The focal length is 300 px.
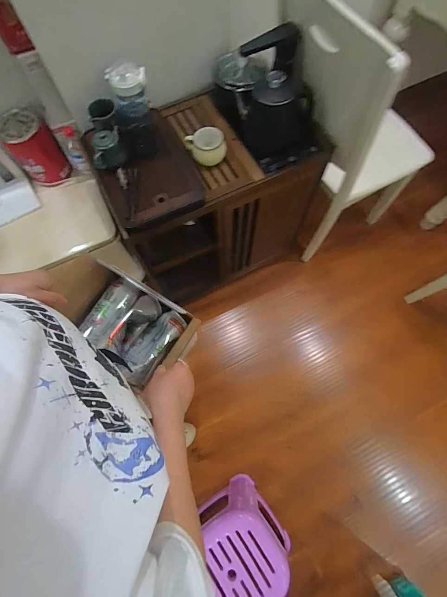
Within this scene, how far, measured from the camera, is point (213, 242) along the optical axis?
3.295ft

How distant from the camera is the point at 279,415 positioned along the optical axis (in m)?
1.243

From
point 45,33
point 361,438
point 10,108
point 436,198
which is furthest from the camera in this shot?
point 436,198

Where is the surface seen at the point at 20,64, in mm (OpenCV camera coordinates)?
(-564, -649, 830)

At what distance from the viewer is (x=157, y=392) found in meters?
0.426

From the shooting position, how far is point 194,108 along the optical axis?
97.4 cm

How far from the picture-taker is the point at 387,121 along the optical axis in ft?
3.927

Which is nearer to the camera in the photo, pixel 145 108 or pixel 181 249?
pixel 145 108

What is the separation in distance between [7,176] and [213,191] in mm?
783

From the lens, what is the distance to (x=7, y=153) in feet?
3.327

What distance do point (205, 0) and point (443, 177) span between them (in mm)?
1799

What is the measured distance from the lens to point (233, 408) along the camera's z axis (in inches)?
49.60

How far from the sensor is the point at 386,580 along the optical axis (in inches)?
41.47

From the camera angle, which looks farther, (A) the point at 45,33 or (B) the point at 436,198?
(B) the point at 436,198

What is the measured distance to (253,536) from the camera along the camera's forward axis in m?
0.875

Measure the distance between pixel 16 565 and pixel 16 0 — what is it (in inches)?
42.11

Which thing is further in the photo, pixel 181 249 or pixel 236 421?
pixel 236 421

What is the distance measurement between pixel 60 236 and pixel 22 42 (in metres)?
0.528

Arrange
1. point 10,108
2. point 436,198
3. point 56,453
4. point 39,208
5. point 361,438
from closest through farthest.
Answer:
1. point 56,453
2. point 10,108
3. point 39,208
4. point 361,438
5. point 436,198

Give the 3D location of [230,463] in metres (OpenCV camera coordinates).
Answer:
(0.028, 0.648, 1.181)

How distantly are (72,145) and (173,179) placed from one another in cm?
46.4

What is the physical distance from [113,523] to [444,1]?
1669 mm

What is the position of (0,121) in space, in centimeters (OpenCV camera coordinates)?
(-70.8, -56.2, 95.2)
